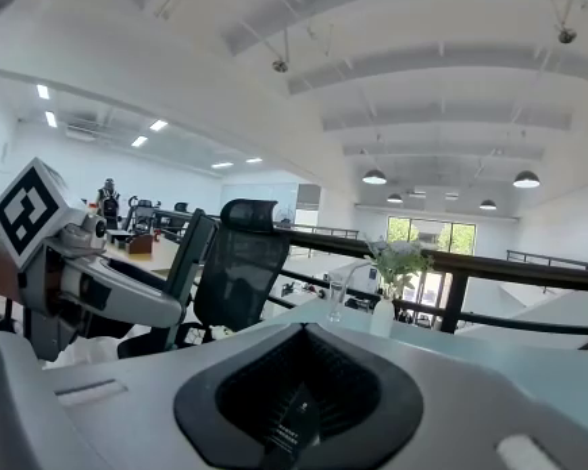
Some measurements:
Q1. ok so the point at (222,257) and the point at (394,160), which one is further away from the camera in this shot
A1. the point at (394,160)

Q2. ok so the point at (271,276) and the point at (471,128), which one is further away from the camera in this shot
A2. the point at (471,128)

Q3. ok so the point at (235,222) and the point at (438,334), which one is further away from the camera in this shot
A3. the point at (235,222)

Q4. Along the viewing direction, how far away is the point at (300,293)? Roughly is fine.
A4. 505 centimetres

